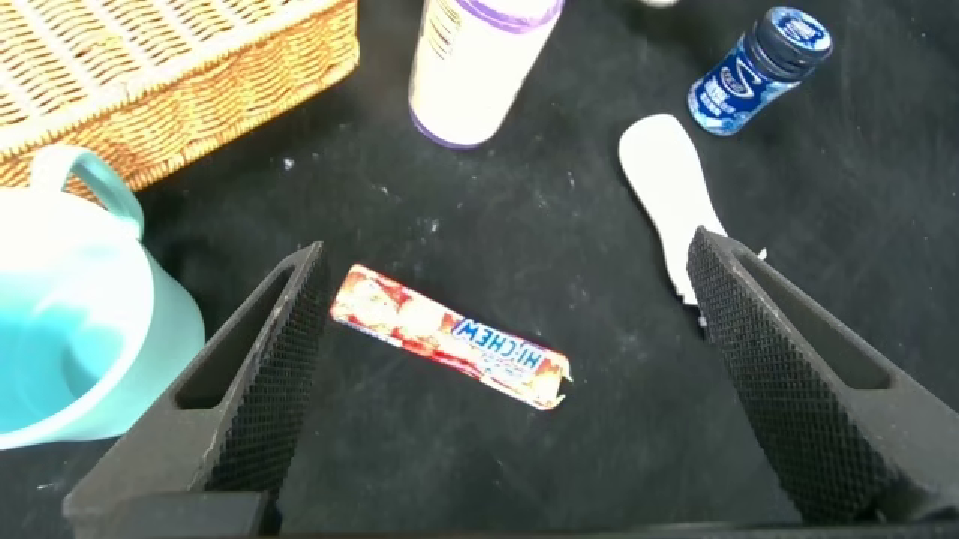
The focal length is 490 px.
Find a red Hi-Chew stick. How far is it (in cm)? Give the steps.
Pixel: (448, 337)
Endpoints: (340, 289), (560, 387)
Size in the image = √((560 - 340)² + (387 - 289)²) = 241 px
Real size ≈ 12.5 cm
Distance from the camera = focal length · real size / size in the image = 490 · 12.5 / 241 = 25.4 cm
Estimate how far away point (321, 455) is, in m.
0.232
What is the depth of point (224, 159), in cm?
26.9
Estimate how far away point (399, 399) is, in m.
0.250
